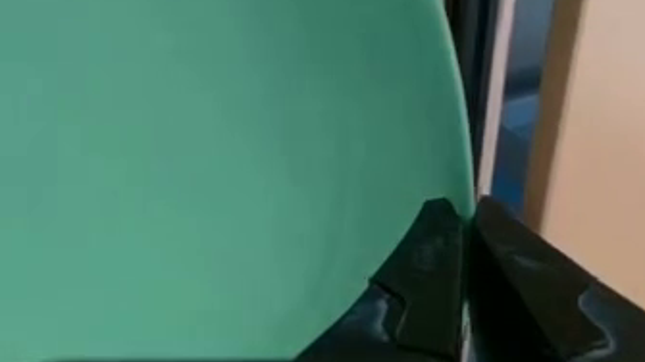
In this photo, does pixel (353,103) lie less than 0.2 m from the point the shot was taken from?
Yes.
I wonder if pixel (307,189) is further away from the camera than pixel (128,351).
No.
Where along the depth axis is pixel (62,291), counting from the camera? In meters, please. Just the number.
0.174
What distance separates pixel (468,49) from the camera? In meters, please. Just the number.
0.310
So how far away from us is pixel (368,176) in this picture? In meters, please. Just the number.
0.130
